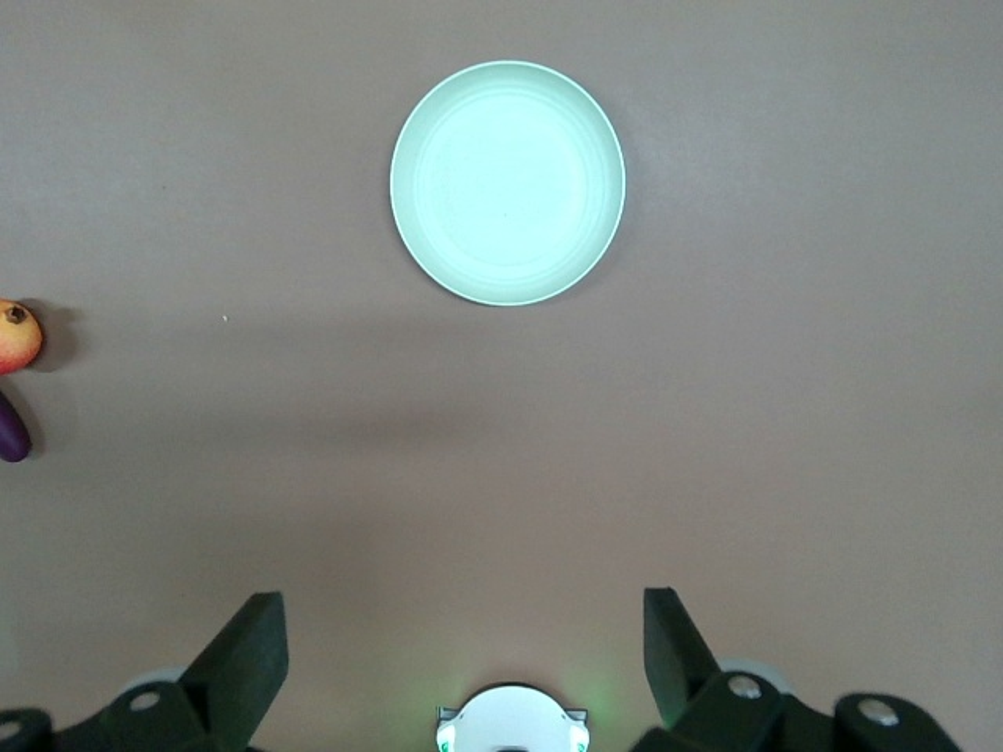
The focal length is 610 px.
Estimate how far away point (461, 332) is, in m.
0.633
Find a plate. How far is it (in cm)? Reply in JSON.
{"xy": [506, 168], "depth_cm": 59.1}
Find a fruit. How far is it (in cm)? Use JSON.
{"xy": [19, 328], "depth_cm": 59.6}
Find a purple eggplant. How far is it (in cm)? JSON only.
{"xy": [16, 442], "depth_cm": 64.4}
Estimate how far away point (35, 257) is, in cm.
62.4
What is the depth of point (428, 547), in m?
0.688
